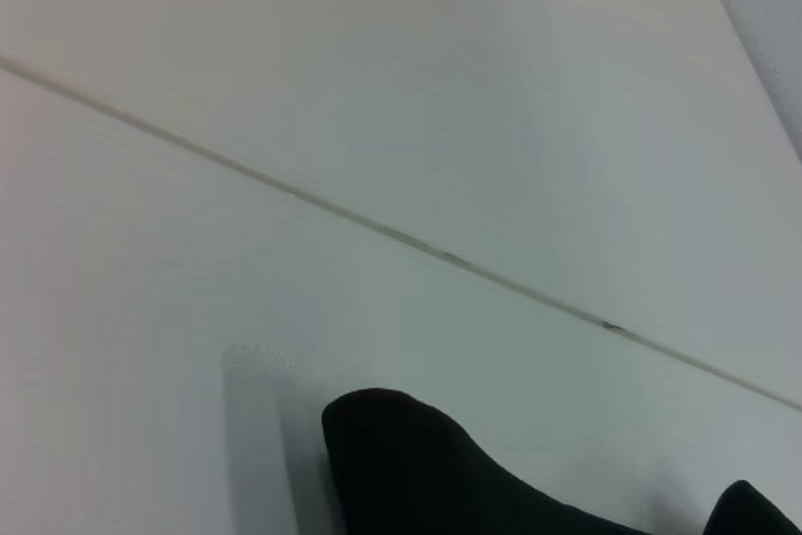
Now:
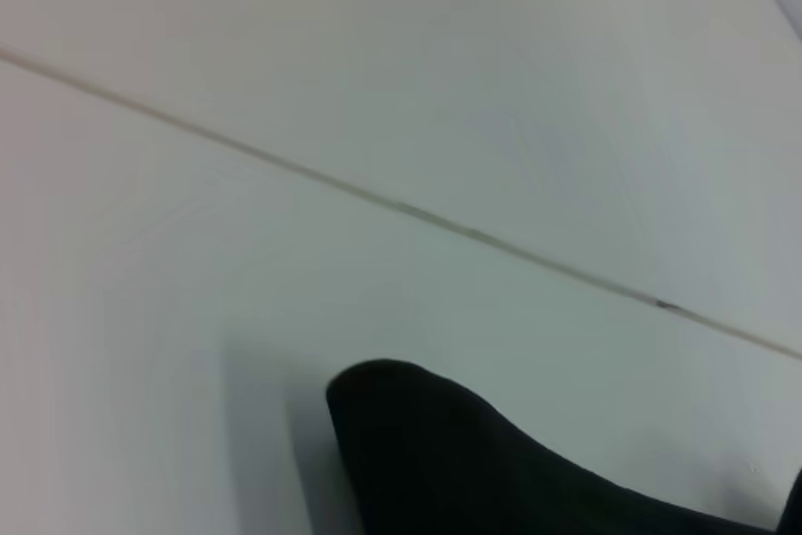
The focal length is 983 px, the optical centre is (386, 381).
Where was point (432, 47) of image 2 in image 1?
[415, 67]
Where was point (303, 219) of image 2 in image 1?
[297, 241]
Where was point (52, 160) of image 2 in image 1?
[79, 184]
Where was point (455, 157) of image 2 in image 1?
[432, 180]
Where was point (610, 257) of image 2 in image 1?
[565, 280]
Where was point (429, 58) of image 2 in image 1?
[412, 79]
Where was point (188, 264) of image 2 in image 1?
[197, 286]
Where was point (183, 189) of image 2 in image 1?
[193, 213]
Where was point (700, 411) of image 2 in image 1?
[636, 429]
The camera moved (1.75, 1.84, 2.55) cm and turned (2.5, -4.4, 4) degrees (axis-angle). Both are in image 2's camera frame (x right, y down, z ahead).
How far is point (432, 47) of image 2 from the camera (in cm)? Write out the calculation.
Match in image 1: (415, 67)
Lens distortion: small
With the camera's turn undone = (415, 67) rotated by (-2.5, 4.4, -4) degrees = (470, 109)
Disparity in y = 109 - 47 = 62 px
Pixels from centre = 109 - 381 = -272 px
Depth = (focal length · move down - pixels from centre · move ahead) / disparity = (983 · 1.84 - (-272) · 2.55) / 62 = (1808.72 - (-693.6)) / 62 = 2502.32 / 62 = 40.4 cm
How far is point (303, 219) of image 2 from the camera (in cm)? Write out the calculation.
Match in image 1: (297, 241)
Lens distortion: small
With the camera's turn undone = (297, 241) rotated by (-2.5, 4.4, -4) degrees = (365, 289)
Disparity in y = 289 - 219 = 70 px
Pixels from centre = 289 - 381 = -92 px
Depth = (focal length · move down - pixels from centre · move ahead) / disparity = (983 · 1.84 - (-92) · 2.55) / 70 = (1808.72 - (-234.6)) / 70 = 2043.32 / 70 = 29.2 cm
